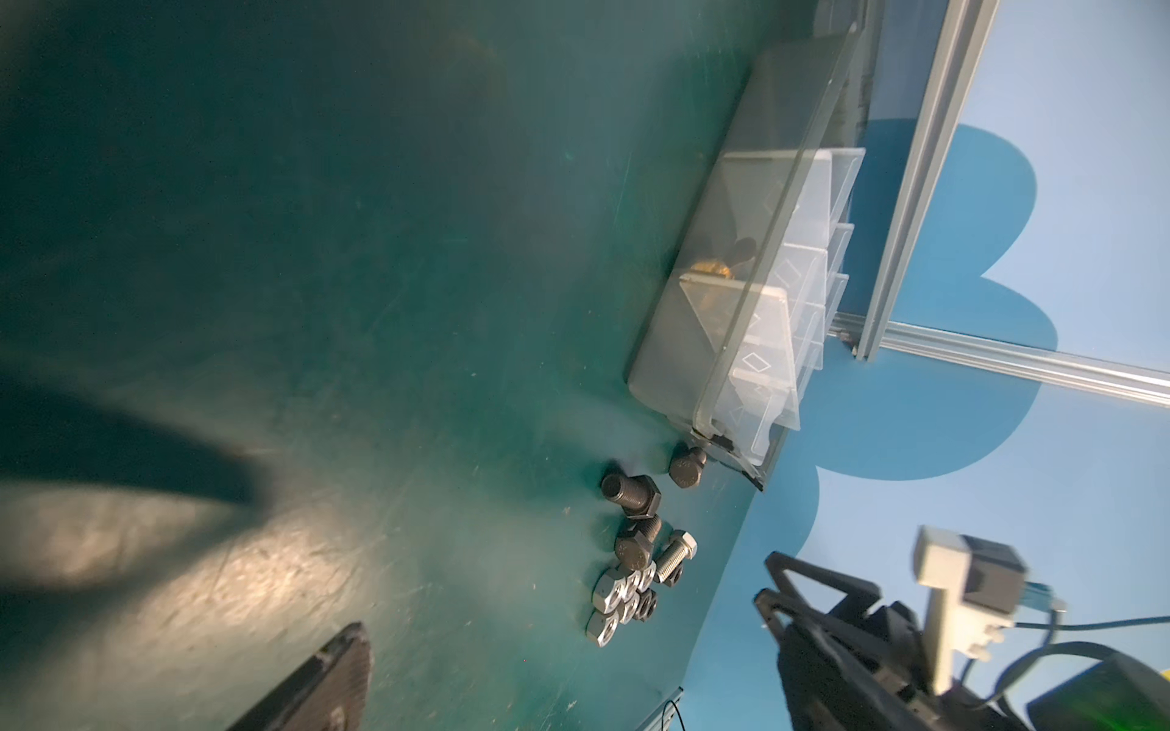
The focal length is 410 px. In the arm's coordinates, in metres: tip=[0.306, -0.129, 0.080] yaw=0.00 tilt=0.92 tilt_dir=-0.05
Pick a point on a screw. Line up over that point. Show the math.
Screw: pixel (684, 546)
Going straight down, the gripper lands at: (416, 490)
Error right in the image: about 0.212 m
Error up in the image: about -0.207 m
Image right, in the arm's axes = (cos(yaw), sin(yaw)) = (cos(0.00), sin(0.00)) = (1.000, 0.000)
Image up, in the arm's axes = (-sin(yaw), cos(yaw)) = (0.000, 1.000)
Move = error right * image right + error up * image up = 0.212 * (1.000, 0.000) + (-0.207) * (0.000, 1.000) = (0.212, -0.207) m
Goal = tip + move = (0.306, -0.129) + (0.212, -0.207) = (0.518, -0.336) m
Distance to move = sqrt(0.212^2 + (-0.207)^2) = 0.296 m
Lined up before the move (within 0.02 m)? 0.296 >= 0.02, so no
